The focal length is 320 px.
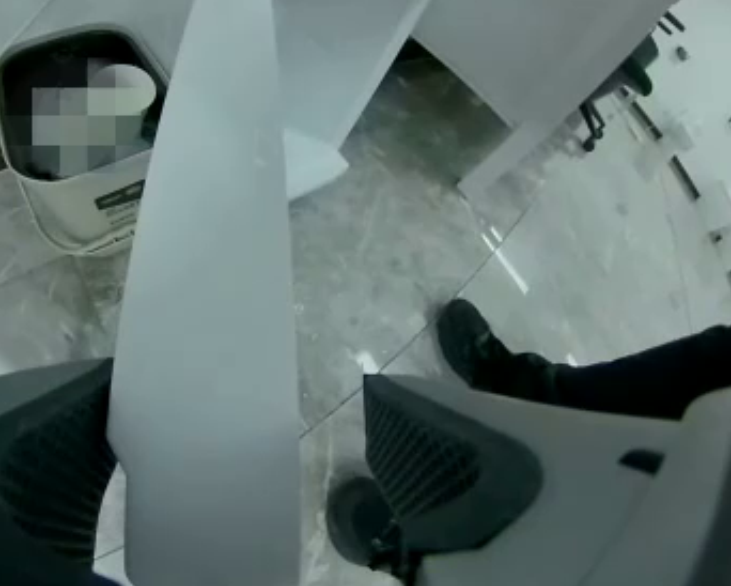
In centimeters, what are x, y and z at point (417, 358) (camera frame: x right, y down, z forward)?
(9.2, 11.3, 59.5)

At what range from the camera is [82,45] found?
22.9 cm

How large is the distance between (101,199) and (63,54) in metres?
0.242

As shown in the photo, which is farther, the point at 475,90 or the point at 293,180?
the point at 475,90

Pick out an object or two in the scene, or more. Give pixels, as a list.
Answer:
- cabinet door (208,240)

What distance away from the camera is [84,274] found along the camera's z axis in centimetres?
34.7

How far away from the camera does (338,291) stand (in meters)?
0.556

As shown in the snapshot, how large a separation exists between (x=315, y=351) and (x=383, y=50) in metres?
0.453

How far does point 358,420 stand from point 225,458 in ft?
1.493

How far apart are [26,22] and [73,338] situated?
435 mm

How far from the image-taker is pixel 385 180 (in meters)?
0.701

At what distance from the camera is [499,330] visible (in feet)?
2.358

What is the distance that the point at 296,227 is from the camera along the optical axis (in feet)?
1.803

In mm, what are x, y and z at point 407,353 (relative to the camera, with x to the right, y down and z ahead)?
(73, 105, 587)

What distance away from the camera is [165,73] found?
0.912ft

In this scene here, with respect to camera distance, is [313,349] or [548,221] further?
[548,221]

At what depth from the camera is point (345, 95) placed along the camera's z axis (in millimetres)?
455

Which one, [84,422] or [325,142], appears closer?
[84,422]
